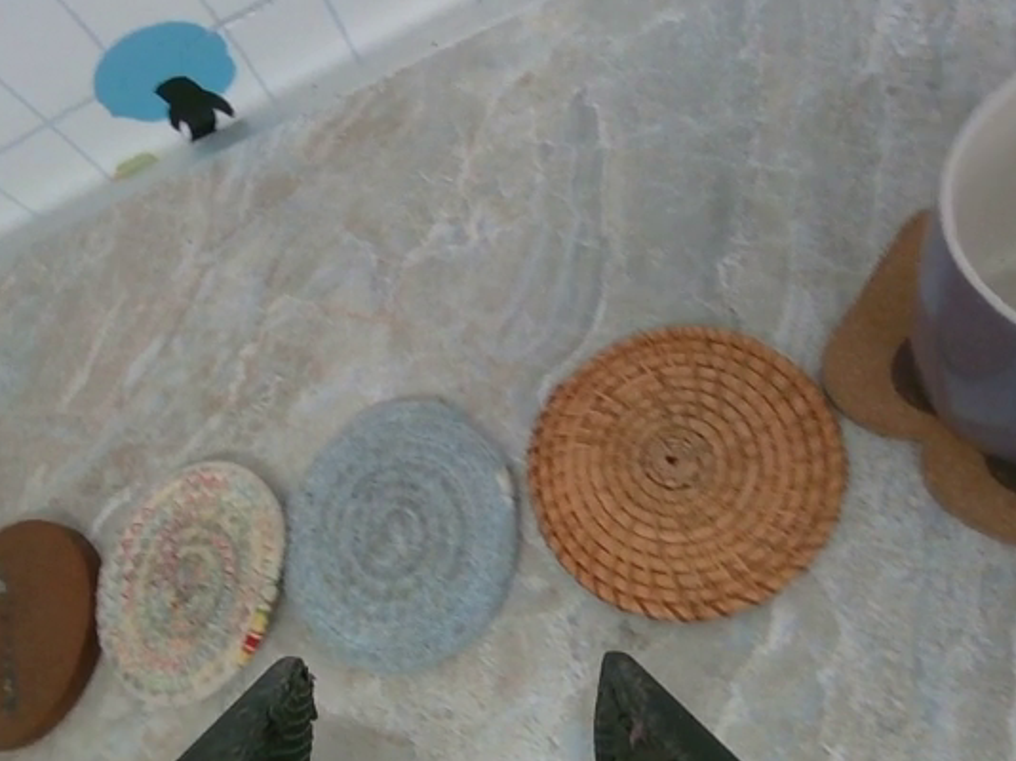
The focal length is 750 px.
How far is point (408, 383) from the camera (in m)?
0.33
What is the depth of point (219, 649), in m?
0.31
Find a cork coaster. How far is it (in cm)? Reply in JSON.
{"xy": [872, 356], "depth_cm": 24.6}
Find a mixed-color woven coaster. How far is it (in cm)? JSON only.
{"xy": [193, 579], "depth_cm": 32.8}
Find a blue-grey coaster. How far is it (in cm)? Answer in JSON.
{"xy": [402, 529], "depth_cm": 29.5}
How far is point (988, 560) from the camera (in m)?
0.22
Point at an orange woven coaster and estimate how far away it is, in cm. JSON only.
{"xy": [687, 472], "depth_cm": 25.9}
